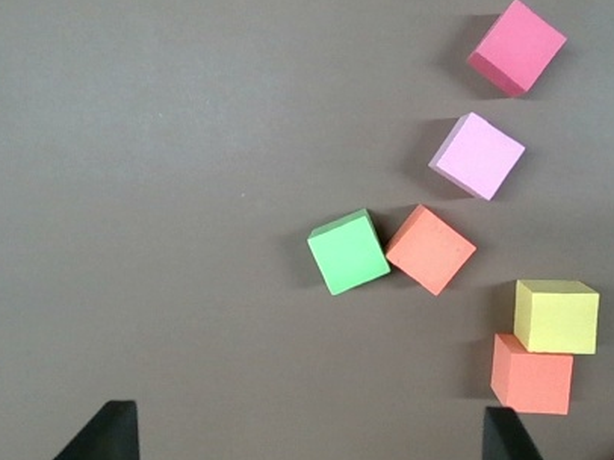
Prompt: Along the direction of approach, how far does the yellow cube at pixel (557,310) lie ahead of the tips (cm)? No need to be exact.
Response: 39

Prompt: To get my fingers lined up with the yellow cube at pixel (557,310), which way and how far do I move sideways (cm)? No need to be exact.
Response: right by 21

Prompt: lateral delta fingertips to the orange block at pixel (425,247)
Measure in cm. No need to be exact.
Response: right by 8

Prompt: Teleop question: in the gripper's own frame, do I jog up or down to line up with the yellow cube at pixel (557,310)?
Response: down

